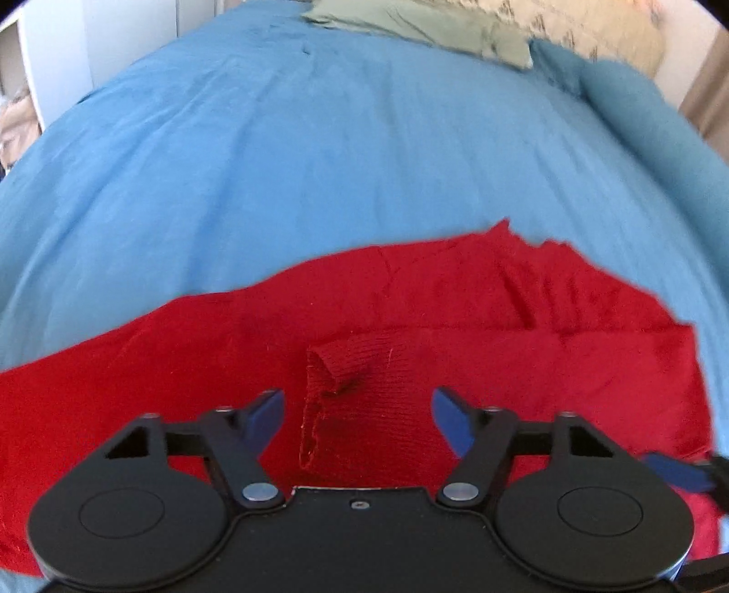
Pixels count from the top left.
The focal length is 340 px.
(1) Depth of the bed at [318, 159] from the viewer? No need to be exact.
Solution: About 11 in
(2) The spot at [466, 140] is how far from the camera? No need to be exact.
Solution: About 14 in
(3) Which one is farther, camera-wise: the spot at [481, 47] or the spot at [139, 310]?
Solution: The spot at [481, 47]
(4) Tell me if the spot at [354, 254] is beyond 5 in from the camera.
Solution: Yes
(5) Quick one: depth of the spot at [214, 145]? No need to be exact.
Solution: About 11 in
